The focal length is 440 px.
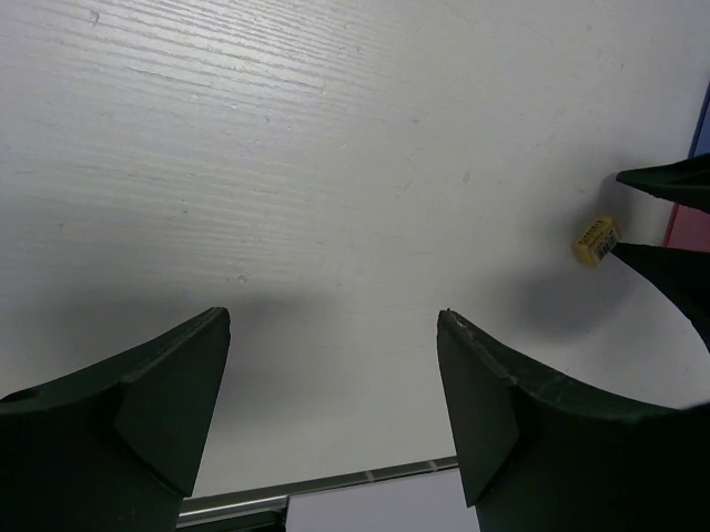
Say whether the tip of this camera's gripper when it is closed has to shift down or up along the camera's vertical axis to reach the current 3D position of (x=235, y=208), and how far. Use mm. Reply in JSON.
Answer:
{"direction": "up", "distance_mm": 46}

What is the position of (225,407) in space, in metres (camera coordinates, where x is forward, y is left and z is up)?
(0.237, 0.066, -0.075)

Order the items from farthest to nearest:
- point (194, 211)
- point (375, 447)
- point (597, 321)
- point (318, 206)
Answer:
point (597, 321) > point (375, 447) > point (318, 206) > point (194, 211)

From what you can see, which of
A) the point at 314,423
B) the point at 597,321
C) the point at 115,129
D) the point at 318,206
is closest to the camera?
the point at 115,129

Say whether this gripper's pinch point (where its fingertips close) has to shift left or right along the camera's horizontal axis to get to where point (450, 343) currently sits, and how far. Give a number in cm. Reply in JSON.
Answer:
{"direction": "right", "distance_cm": 3.6}

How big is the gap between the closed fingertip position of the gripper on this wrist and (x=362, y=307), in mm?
106

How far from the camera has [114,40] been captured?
0.171 m

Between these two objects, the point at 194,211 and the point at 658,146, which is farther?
the point at 658,146

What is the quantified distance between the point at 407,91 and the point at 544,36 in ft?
0.321

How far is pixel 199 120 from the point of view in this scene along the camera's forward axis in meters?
0.191

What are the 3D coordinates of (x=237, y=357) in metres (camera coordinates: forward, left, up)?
(0.232, 0.058, -0.046)

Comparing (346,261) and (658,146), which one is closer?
(346,261)

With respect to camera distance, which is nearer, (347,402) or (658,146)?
(347,402)

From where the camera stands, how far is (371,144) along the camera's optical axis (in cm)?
22.8

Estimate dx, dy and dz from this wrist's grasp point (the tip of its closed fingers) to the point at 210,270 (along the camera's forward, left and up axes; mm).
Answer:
(63, 61, 16)

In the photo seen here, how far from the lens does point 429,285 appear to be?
27.1cm

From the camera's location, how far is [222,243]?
0.211m

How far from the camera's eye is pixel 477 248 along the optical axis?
0.913ft

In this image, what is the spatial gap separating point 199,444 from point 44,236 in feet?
0.397

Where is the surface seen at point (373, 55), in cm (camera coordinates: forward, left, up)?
(21.5, -1.3, 10.6)

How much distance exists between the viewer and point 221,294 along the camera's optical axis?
0.716 feet

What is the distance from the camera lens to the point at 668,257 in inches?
11.94

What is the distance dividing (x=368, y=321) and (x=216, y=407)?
97 millimetres

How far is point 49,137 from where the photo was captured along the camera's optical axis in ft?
0.561

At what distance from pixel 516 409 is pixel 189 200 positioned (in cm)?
16.9

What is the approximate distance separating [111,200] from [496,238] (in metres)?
0.221

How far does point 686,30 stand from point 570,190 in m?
0.137
